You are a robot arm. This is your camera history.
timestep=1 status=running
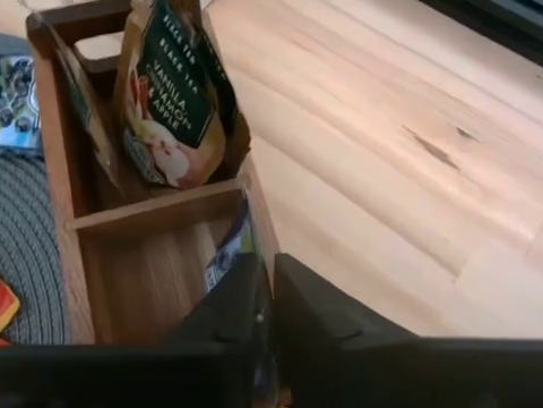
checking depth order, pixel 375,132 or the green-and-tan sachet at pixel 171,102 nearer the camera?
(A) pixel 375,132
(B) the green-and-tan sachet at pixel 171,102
B
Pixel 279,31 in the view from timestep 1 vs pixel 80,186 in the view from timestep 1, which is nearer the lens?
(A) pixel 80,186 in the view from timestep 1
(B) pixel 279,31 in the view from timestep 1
A
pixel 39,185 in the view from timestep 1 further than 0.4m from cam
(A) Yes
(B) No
B
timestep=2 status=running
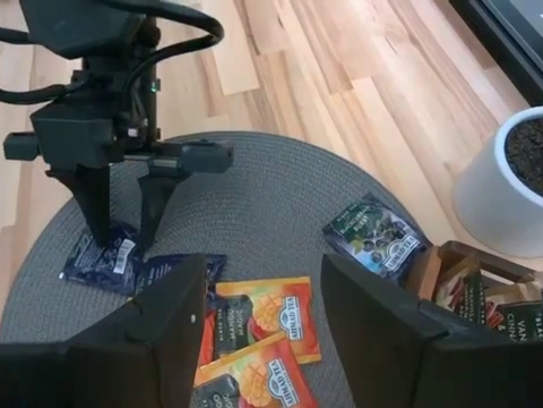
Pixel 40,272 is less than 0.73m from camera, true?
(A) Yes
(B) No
A
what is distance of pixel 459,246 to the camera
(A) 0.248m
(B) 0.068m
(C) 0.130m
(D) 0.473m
A
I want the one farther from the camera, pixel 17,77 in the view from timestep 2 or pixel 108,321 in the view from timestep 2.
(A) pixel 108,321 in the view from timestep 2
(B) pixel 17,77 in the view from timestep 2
B
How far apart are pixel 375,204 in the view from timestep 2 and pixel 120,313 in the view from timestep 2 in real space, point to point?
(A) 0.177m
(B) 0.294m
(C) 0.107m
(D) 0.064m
B
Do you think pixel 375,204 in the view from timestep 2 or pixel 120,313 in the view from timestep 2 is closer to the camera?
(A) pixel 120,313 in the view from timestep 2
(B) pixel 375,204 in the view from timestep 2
A
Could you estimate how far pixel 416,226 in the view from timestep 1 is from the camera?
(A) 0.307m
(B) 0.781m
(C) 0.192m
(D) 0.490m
C
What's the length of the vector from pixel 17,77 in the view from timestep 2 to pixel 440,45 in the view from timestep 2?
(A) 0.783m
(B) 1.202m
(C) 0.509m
C
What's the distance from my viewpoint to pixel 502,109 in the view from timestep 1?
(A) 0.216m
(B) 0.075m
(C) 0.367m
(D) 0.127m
A
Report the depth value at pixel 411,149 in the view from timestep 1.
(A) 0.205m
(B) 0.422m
A
